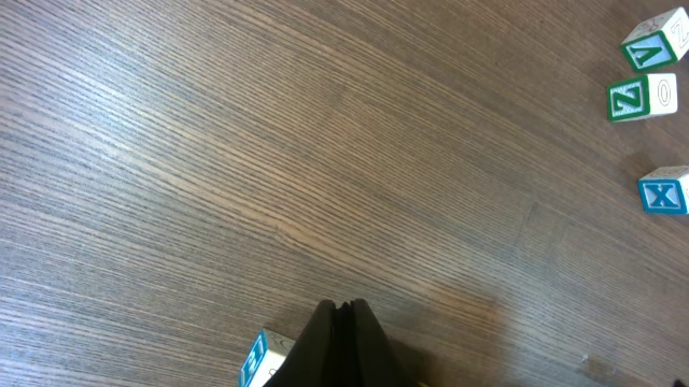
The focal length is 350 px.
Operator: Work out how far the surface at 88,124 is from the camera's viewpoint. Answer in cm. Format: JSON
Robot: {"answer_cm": 17.2}
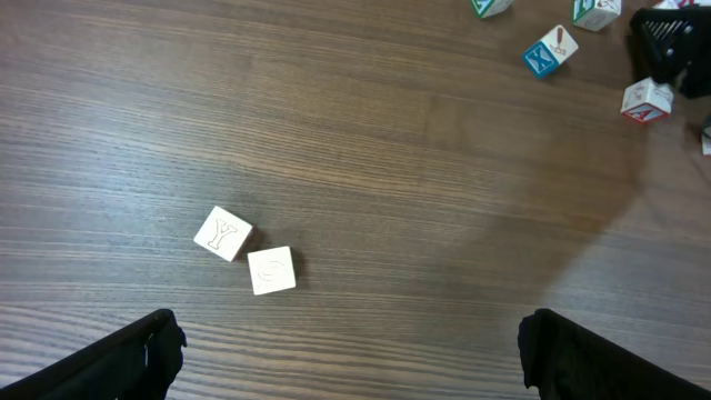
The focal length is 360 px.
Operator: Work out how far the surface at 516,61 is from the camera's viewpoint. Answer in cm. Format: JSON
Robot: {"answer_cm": 35.7}
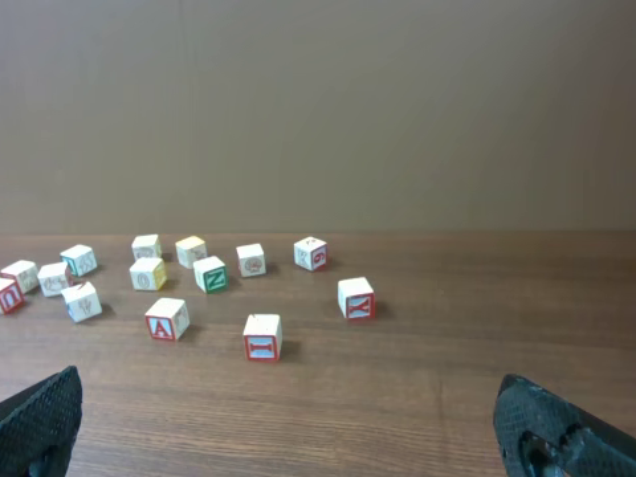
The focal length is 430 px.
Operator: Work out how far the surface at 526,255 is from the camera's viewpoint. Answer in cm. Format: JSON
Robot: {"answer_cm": 53.9}
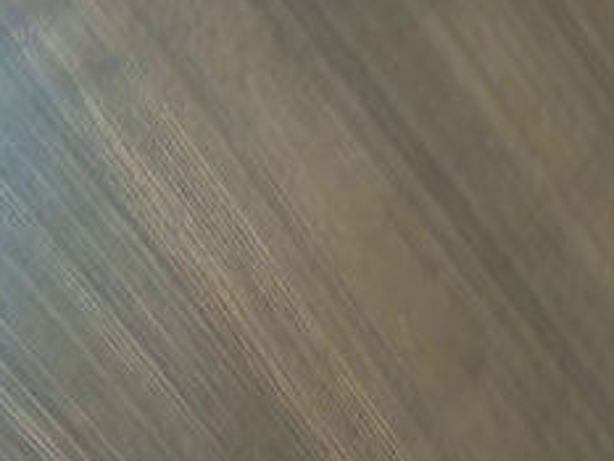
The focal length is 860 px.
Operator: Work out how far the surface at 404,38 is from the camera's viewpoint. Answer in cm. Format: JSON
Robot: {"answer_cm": 42.2}
